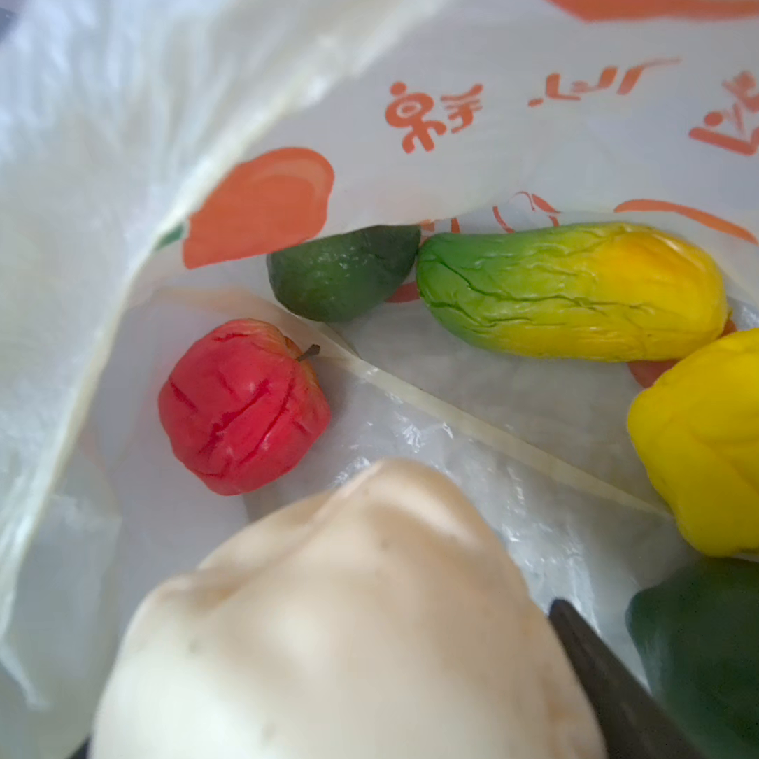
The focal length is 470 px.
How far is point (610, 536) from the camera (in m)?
0.192
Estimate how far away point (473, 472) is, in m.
0.214
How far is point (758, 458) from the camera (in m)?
0.138
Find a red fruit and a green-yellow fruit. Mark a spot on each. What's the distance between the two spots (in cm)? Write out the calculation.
Red fruit: pixel (243, 406), depth: about 19.9 cm
Green-yellow fruit: pixel (569, 289), depth: about 18.0 cm
Difference in the image plane: about 13.8 cm
Depth difference = 19.9 - 18.0 = 1.9 cm
Distance = sqrt(difference in the image plane^2 + depth difference^2) = sqrt(13.8^2 + 1.9^2) = 13.9 cm
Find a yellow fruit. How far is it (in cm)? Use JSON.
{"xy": [714, 441], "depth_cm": 14.5}
